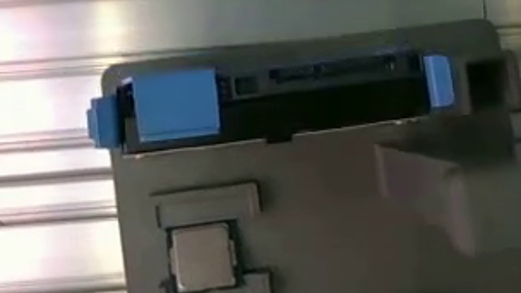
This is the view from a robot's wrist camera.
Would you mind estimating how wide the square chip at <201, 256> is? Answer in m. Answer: 0.034 meters
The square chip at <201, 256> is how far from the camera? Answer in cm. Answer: 35.4 centimeters
